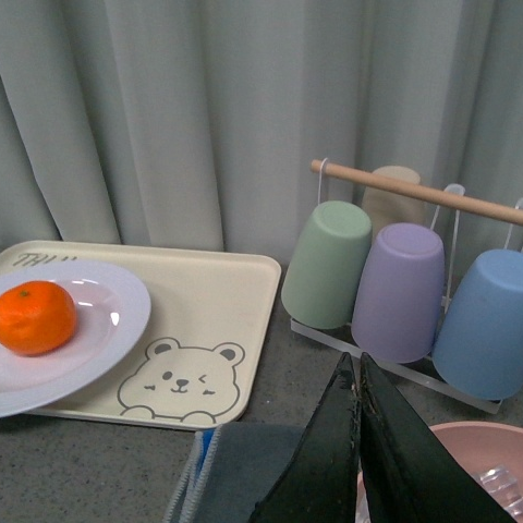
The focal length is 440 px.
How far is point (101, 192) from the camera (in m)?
0.571
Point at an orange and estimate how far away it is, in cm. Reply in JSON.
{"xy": [33, 318], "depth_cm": 42.1}
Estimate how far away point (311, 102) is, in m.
0.472
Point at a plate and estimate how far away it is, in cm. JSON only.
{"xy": [1, 381], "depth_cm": 41.8}
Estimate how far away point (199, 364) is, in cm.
44.6
